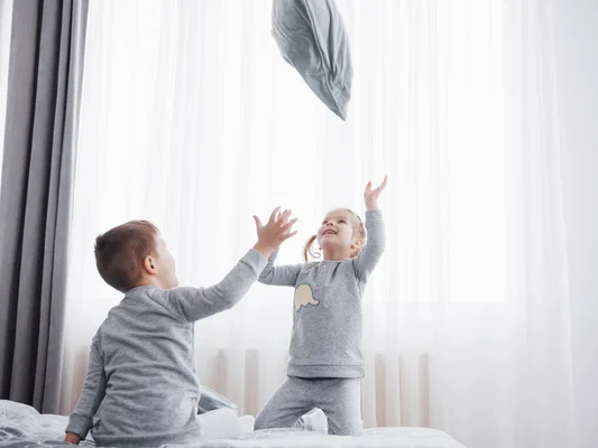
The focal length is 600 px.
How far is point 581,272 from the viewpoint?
254 centimetres

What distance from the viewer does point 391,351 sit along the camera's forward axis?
7.95ft

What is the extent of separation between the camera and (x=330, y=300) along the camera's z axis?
5.87 feet

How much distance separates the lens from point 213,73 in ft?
8.76

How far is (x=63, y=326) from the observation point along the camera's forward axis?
2.49m

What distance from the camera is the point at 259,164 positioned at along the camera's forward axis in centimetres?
263

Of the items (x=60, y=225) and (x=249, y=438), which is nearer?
(x=249, y=438)

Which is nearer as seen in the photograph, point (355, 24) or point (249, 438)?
point (249, 438)

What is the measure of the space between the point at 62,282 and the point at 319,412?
131 cm

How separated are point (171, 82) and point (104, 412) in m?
1.78

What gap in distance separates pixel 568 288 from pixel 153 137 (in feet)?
6.19

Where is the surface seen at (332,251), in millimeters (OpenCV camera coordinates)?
(109, 89, 1930)

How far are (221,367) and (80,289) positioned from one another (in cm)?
71

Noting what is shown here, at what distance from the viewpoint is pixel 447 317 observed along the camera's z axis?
247cm

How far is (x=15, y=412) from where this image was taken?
1.61m

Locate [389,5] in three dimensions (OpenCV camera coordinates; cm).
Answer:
(40, -97, 265)

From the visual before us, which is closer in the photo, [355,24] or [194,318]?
[194,318]

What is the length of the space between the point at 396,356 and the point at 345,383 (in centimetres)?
76

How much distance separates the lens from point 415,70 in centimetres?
258

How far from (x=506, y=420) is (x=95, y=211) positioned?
6.40ft

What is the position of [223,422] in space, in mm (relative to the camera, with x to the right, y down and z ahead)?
(-187, 496, 1483)
